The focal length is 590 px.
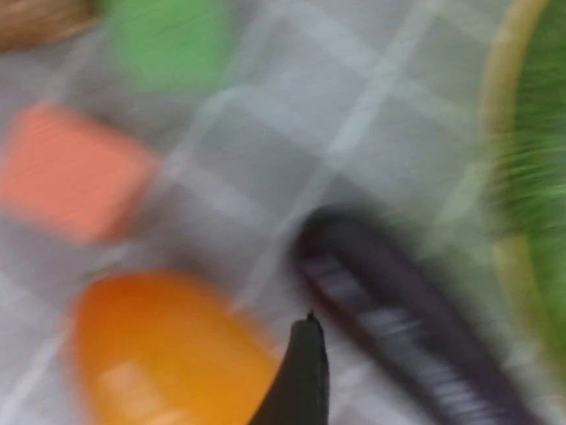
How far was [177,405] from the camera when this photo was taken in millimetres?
180

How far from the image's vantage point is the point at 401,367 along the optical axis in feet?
0.611

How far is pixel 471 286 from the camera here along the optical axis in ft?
0.748

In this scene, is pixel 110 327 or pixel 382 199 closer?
pixel 110 327

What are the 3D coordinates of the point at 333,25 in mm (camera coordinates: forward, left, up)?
(231, -19, 72)

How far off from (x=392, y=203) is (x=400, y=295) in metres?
0.050

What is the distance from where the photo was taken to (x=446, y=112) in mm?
232

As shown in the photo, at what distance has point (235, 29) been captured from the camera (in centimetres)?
22.7

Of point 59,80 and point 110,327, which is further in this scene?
point 59,80

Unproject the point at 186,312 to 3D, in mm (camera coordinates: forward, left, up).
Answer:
(193, 32, -33)

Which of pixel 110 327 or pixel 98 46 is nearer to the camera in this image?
pixel 110 327

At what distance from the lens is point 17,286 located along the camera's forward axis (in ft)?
0.715

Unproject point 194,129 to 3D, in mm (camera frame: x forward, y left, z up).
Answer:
(225, 34, 32)

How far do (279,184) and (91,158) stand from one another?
0.236 ft

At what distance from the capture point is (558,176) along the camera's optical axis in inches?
8.76

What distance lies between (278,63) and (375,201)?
0.212 ft

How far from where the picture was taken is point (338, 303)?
191mm

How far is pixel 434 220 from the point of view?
22.9cm

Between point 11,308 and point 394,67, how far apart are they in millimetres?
171

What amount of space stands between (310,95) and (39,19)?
3.90 inches

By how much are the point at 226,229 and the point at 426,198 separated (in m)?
0.077
